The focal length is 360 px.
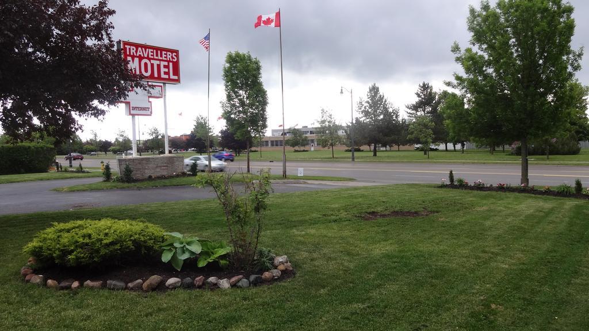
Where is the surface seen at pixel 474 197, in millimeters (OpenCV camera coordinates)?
(5570, 1007, 11148)

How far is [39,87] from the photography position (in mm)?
7055

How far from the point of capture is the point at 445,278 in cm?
458

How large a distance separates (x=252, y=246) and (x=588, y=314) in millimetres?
4164

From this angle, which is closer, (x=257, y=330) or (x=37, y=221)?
(x=257, y=330)

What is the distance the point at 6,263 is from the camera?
17.1 feet

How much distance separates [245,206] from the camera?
486 cm

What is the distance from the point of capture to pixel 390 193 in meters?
12.4

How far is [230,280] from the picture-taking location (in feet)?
14.5

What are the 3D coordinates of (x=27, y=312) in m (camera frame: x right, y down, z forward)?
(-2.69, 1.48, 3.62)

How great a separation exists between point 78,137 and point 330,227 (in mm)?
81090

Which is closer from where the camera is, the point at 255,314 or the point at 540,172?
the point at 255,314

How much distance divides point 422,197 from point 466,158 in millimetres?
33225

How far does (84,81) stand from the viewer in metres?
7.50

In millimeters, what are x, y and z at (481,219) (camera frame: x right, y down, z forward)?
(4225, 1226, 8117)

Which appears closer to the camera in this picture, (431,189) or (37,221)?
(37,221)

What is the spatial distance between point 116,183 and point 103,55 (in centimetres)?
1199

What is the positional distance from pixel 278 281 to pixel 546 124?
38.6 feet

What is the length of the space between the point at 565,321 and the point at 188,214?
25.7 ft

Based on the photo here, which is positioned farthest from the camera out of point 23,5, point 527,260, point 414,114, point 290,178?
point 414,114

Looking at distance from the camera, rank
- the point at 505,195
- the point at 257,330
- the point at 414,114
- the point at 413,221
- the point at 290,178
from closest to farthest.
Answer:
the point at 257,330 < the point at 413,221 < the point at 505,195 < the point at 290,178 < the point at 414,114

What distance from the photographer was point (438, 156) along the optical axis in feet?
166

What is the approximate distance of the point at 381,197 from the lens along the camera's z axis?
37.9ft
